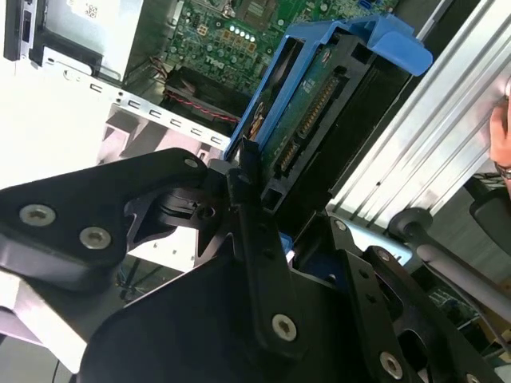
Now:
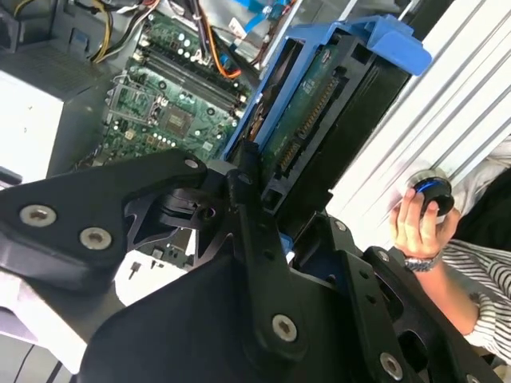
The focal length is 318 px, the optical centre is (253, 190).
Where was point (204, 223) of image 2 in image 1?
on the gripper
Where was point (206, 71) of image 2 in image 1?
out of view
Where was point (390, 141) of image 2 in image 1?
[499, 21]
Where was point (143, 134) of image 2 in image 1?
[216, 31]
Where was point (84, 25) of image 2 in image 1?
out of view
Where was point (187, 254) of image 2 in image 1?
hidden
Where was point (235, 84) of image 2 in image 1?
out of view
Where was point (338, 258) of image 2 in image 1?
on the gripper
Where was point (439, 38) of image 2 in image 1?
out of view
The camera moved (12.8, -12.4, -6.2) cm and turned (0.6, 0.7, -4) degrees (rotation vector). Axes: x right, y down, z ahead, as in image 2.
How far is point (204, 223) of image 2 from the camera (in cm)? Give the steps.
In image 1: it moves with the camera, so can't triangulate
Estimated depth ≈ 11.1 cm
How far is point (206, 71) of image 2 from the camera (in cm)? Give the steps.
In image 1: out of view, so can't triangulate
Estimated depth ≈ 41.6 cm
